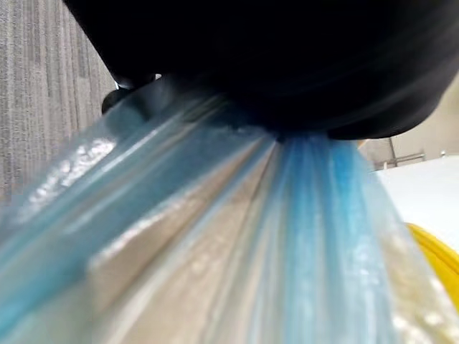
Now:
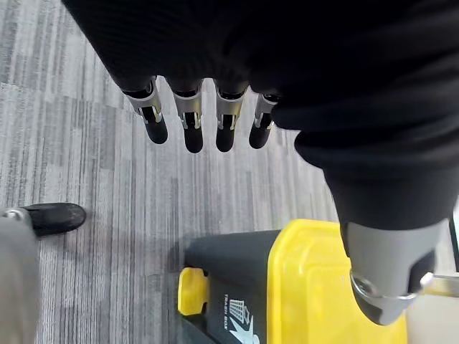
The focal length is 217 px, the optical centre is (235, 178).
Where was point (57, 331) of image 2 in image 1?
out of view
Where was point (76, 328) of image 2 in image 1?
out of view
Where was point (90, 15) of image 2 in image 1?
on the gripper
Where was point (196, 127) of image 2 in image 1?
moved
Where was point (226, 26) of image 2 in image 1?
on the gripper
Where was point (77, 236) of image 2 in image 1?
out of view
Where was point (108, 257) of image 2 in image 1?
out of view
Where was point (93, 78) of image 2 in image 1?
out of view
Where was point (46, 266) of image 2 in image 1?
out of view
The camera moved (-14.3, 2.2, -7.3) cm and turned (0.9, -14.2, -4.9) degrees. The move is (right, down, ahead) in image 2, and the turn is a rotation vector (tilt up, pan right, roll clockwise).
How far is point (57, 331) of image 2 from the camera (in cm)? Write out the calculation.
Match in image 1: out of view, so can't triangulate
Depth ~ 47.1 cm
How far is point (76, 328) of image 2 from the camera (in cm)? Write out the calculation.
Match in image 1: out of view, so can't triangulate
Depth ~ 49.0 cm
